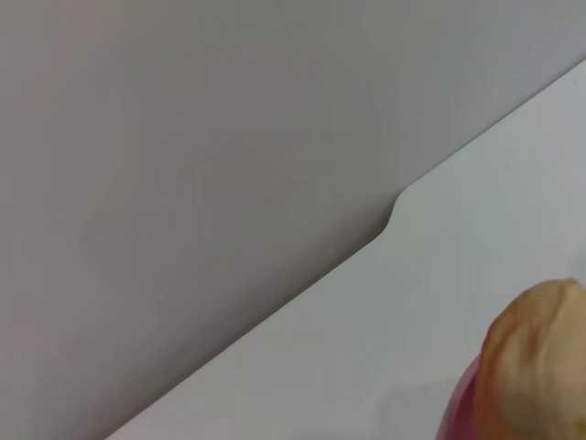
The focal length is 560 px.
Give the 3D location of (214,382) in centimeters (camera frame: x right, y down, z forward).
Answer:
(-5.2, 11.6, 40.4)

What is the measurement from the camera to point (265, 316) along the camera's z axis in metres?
0.473

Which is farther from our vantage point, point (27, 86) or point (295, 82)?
point (295, 82)

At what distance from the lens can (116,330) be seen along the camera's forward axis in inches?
14.82

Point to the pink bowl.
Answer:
[461,412]

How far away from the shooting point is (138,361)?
406mm

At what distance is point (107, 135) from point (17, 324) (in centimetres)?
12.6

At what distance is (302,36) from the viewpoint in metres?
0.340

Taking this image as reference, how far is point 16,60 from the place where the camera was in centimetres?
25.0

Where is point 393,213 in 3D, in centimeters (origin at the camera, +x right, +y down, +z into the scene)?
(9.2, -0.8, 48.5)

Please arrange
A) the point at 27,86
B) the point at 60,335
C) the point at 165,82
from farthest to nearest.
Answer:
the point at 60,335, the point at 165,82, the point at 27,86

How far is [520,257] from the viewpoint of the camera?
1.393 feet

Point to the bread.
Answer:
(535,366)

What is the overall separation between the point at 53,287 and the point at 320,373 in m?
0.184

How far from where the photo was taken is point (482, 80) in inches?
19.22

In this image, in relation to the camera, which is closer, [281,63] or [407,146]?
[281,63]

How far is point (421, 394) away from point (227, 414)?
131 mm

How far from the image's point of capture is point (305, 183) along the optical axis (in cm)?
41.4

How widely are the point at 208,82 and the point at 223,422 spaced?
0.224 m
